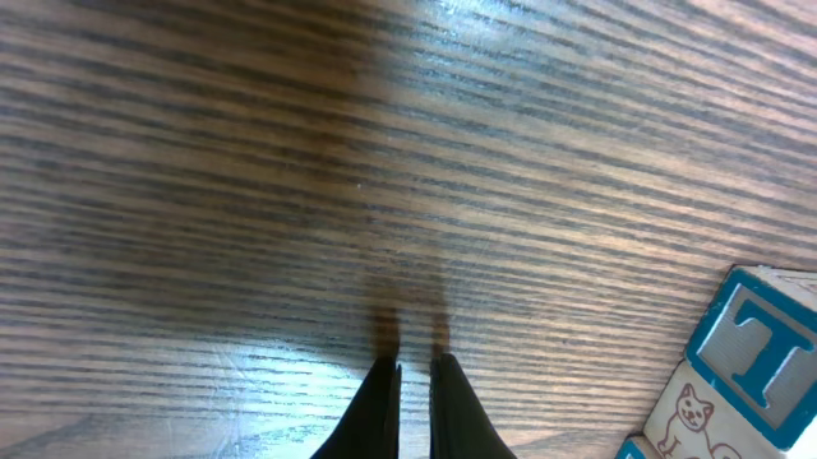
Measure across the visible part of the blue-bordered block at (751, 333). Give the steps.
Actual span ≈ 3.5 cm
Edges: (751, 268), (751, 423)
Span in the image = 423 − 268 = 155 px
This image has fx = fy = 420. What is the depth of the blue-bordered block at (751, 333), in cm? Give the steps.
Distance = focal length × actual span ÷ span in the image = 420 × 3.5 ÷ 155 = 9.5 cm
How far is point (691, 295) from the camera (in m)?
0.10
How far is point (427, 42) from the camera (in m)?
0.07
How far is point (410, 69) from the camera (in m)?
0.07
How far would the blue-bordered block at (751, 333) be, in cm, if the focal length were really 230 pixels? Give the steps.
Distance = focal length × actual span ÷ span in the image = 230 × 3.5 ÷ 155 = 5.2 cm
